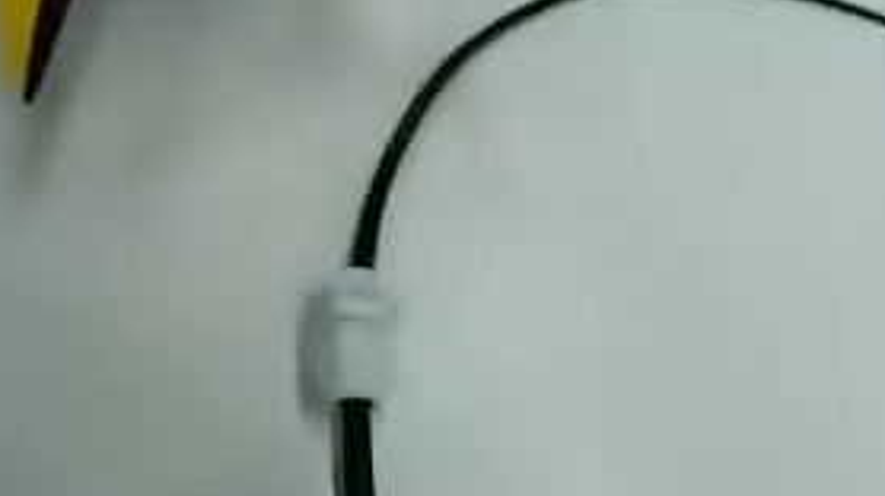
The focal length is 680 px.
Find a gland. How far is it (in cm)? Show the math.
Location: (351, 338)
Edges: (297, 343), (393, 343)
Size in pixels = 393 - 297 = 96 px
Real size ≈ 2.3 cm
Distance from the camera = focal length * real size / size in pixels = 680 * 2.3 / 96 = 16.3 cm
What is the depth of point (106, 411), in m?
0.152
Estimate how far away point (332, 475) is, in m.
0.142
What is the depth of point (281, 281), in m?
0.180
